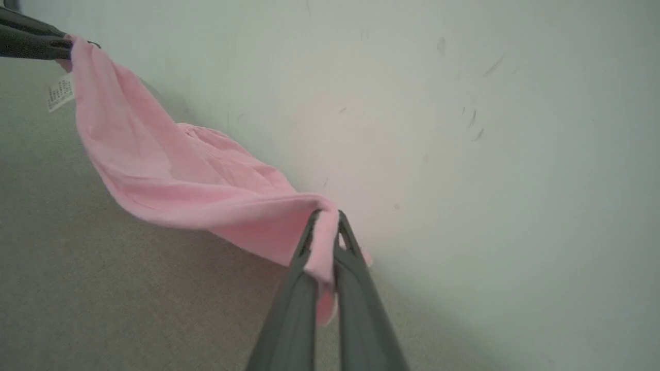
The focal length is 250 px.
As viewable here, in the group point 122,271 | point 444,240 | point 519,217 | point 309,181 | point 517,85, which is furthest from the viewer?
point 309,181

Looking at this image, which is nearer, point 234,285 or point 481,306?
point 234,285

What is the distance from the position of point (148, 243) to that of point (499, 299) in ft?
1.386

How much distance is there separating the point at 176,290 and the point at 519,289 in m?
0.390

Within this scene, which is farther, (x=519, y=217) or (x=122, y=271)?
(x=519, y=217)

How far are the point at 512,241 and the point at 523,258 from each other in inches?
1.01

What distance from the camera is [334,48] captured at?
0.318 metres

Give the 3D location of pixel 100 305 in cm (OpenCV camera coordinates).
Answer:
(-17.3, 9.2, 18.4)

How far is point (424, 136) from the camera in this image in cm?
30.9

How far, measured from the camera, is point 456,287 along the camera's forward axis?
1.178 ft

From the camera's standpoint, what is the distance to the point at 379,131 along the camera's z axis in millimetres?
334

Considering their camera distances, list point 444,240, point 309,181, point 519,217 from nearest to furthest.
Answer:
1. point 519,217
2. point 444,240
3. point 309,181

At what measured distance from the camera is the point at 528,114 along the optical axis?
25.2 centimetres

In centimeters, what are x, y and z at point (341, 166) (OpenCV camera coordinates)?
(1.9, -2.7, 38.4)

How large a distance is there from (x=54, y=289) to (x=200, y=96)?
39.7 cm

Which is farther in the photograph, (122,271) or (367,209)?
(367,209)

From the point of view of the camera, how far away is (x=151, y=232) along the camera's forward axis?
24.5 centimetres

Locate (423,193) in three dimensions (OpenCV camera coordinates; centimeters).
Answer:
(12.6, 1.2, 33.7)

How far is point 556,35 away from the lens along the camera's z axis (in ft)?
0.720

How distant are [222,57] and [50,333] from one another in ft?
1.326

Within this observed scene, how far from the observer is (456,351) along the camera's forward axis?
0.319m

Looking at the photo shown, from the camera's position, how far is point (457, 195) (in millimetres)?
316

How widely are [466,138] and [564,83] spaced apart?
0.097 m
